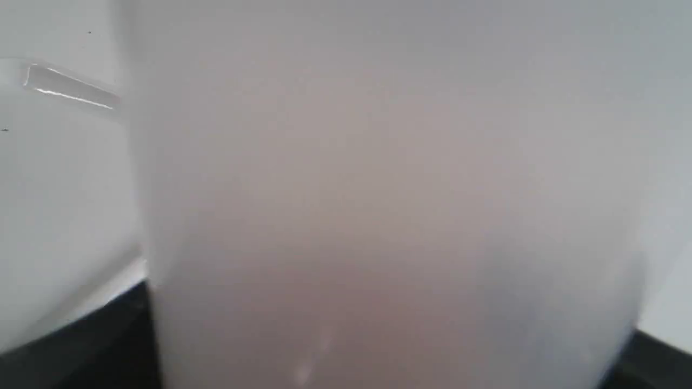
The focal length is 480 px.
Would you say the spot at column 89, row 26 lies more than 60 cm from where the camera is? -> No
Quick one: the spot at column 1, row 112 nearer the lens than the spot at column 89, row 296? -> No
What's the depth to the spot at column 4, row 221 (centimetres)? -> 18.5 cm.
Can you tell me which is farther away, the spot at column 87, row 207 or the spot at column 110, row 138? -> Probably the spot at column 110, row 138.
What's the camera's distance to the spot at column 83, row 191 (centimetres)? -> Roughly 20.8 cm from the viewpoint.
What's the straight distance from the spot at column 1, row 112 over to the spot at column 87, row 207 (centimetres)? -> Close to 9.1 cm.
